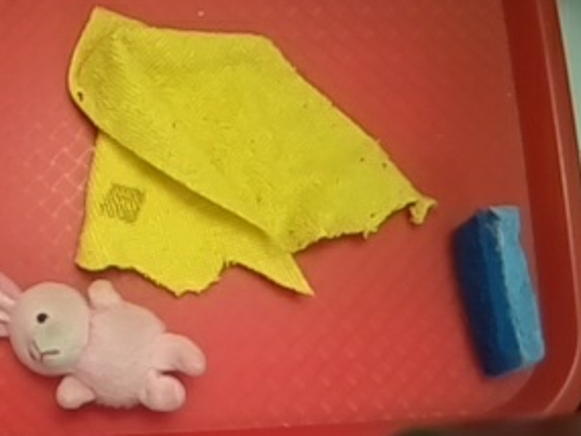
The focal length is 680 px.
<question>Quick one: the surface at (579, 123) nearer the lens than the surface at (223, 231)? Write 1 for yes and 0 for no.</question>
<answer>0</answer>
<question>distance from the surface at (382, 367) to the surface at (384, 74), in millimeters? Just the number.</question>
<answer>131</answer>
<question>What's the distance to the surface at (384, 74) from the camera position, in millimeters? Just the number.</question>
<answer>325</answer>
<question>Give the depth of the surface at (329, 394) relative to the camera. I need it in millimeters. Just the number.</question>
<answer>291</answer>
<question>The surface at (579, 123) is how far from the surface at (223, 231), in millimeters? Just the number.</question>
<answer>178</answer>
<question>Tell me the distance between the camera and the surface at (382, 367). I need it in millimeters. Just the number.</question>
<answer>299</answer>
